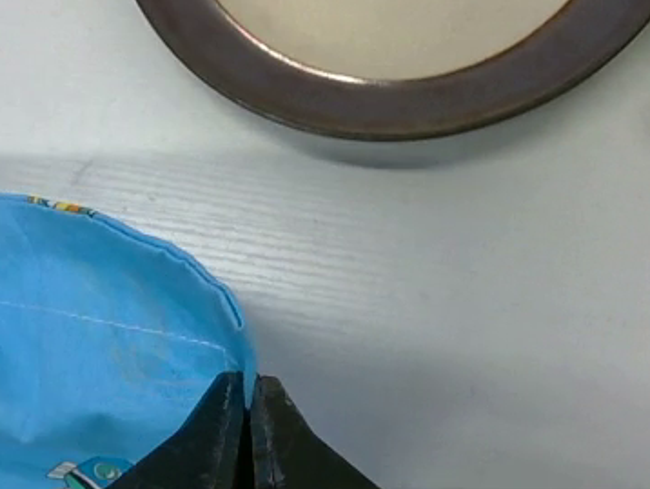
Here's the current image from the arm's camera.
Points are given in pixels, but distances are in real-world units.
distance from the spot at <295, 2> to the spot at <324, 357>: 6 inches
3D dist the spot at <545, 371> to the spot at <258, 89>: 6 inches
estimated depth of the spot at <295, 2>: 12 inches
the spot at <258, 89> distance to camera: 11 inches
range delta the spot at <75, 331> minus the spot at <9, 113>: -3 inches
